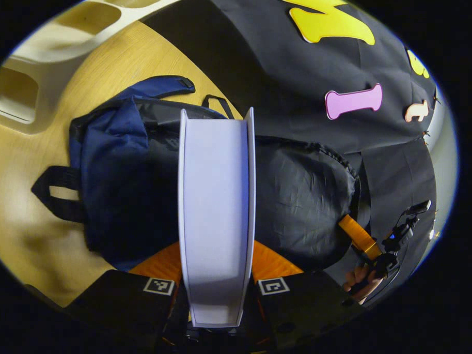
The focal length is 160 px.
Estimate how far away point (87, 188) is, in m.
0.12
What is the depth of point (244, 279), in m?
0.08
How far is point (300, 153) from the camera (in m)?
0.20
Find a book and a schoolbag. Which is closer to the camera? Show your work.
Book: at (216, 199), depth ≈ 9.2 cm
Schoolbag: at (116, 172), depth ≈ 15.0 cm
Depths: 9.2 < 15.0
Closer: book
